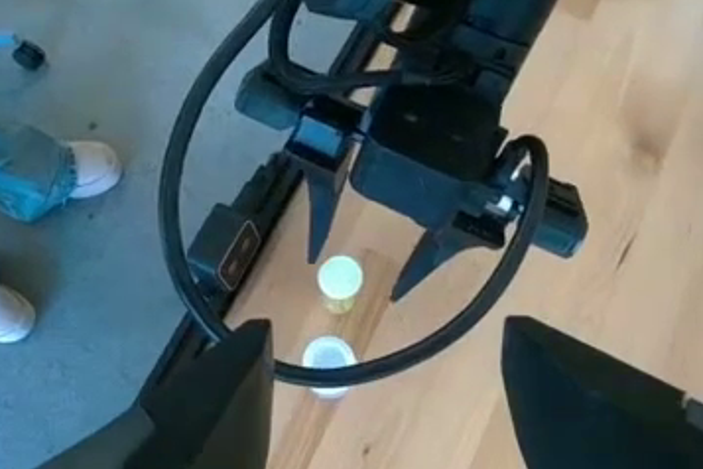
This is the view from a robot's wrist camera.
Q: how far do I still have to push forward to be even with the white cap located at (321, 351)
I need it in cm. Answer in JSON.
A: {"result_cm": 23}
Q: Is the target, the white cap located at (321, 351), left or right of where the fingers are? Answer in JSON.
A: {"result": "left"}
